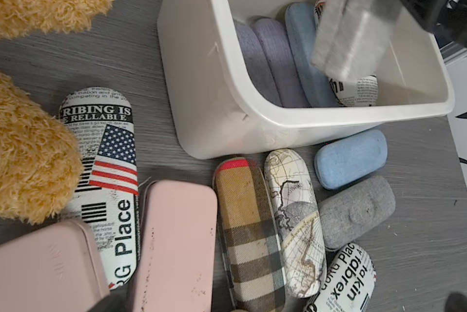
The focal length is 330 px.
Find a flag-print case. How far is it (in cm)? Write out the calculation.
Pixel: (94, 113)
Opposite edges: (96, 87), (100, 257)
Size in pixels = √((100 - 96)² + (257 - 87)²) = 170 px
Physical size ≈ 13.9 cm
Depth = focal length × physical size / size in pixels = 330 × 13.9 / 170 = 27.0 cm
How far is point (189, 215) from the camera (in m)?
0.31
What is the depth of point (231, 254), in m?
0.32
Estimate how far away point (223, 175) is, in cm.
34.1
